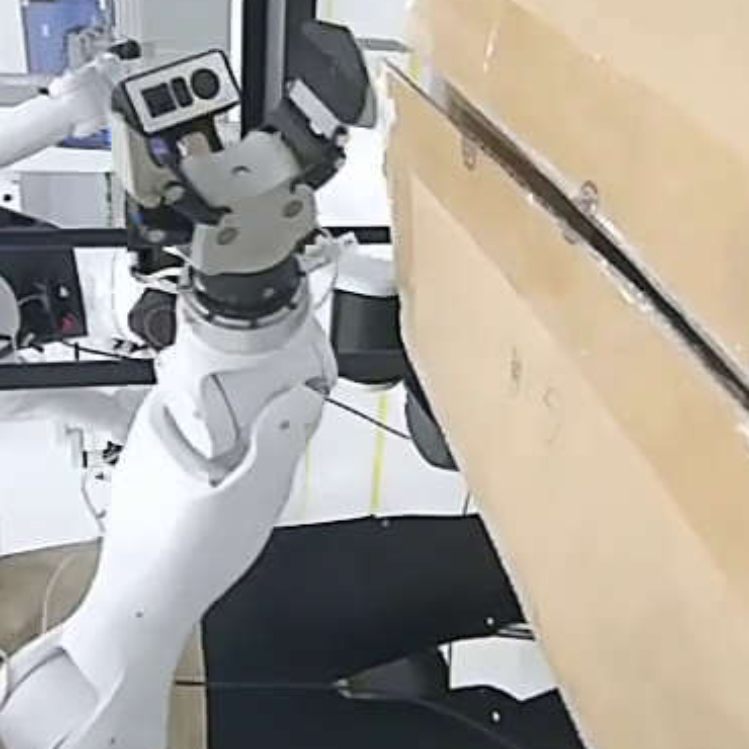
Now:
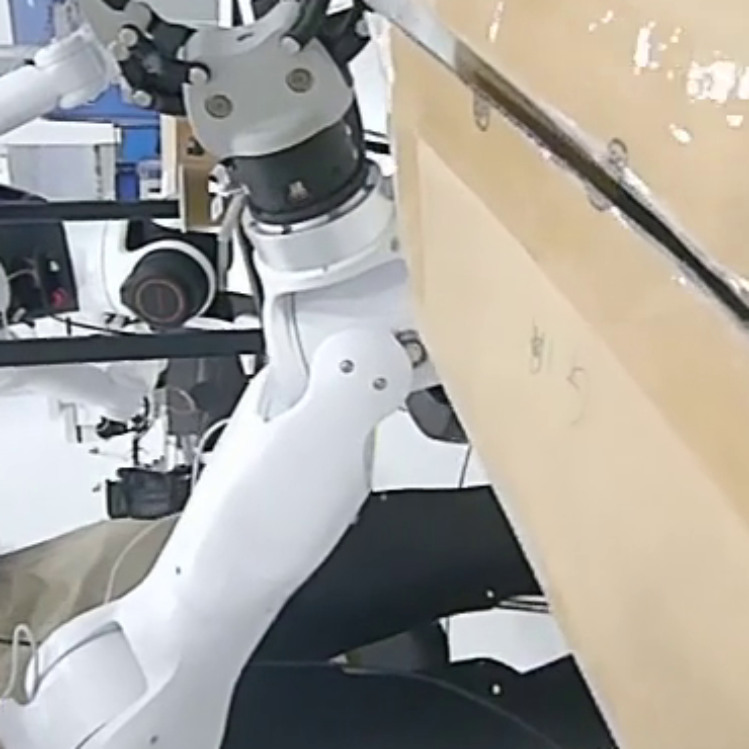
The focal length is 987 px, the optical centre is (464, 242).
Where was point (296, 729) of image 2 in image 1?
out of view
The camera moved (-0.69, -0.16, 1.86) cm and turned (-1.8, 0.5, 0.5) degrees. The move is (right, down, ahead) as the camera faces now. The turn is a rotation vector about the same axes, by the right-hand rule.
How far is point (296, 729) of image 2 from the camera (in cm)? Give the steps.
Match in image 1: out of view, so can't triangulate
Depth by eye ≈ 95.6 cm
